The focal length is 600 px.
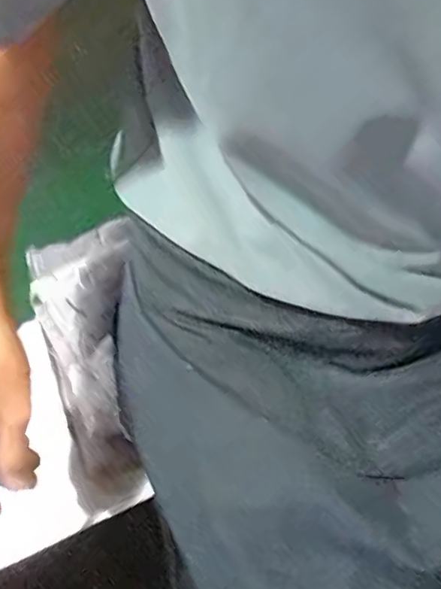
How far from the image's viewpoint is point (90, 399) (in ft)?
1.841

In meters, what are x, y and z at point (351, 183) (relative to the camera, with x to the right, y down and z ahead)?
(0.065, -0.056, 0.333)

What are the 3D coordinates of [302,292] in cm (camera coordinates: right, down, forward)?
(5.0, 0.1, 40.0)

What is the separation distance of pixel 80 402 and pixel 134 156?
0.846ft

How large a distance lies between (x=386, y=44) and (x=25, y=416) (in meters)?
0.288

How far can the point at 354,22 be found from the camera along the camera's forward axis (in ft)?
0.818

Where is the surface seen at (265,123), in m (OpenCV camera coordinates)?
(0.019, -0.083, 0.310)

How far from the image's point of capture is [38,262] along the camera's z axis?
0.615m

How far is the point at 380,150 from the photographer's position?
1.002 feet

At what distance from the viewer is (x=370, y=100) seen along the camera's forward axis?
28.0 cm

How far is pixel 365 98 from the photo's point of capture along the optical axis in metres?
0.279

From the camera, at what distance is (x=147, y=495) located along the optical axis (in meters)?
0.574

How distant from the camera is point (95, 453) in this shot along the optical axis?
0.555 m

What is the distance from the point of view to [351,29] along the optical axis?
25.2 cm
